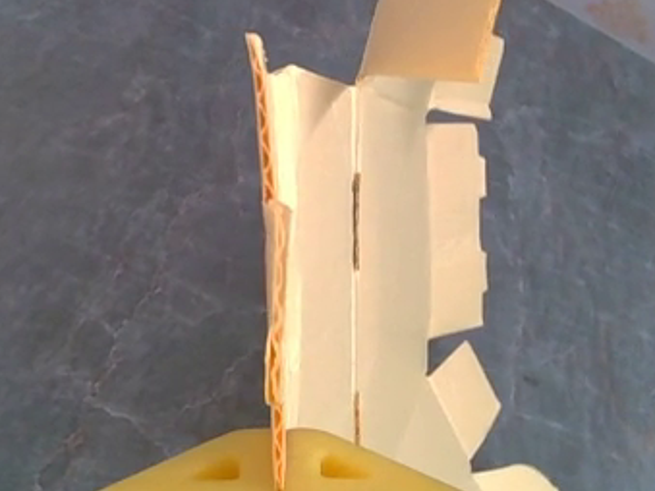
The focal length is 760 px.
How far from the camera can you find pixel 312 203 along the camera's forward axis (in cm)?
12.3

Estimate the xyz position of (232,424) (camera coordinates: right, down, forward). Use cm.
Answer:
(-4.0, 7.4, 31.9)

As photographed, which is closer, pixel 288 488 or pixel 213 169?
pixel 288 488

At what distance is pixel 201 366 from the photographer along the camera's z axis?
32.9 centimetres

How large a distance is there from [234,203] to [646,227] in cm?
26.3

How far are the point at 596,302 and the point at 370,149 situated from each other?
0.32 meters

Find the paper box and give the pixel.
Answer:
[391, 244]

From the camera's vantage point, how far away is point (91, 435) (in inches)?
11.64

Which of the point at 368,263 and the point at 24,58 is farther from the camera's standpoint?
the point at 24,58

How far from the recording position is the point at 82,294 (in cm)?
33.0

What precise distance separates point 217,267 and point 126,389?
7.6 cm

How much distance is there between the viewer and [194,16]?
0.47 meters

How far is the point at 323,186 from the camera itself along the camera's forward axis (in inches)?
5.01

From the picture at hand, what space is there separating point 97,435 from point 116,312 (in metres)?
0.06

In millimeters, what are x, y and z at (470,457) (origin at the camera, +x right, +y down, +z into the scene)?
(58, 87, 325)

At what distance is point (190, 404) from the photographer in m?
0.32

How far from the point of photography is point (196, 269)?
1.172 feet

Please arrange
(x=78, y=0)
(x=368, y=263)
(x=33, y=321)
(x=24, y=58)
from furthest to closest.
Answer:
(x=78, y=0), (x=24, y=58), (x=33, y=321), (x=368, y=263)
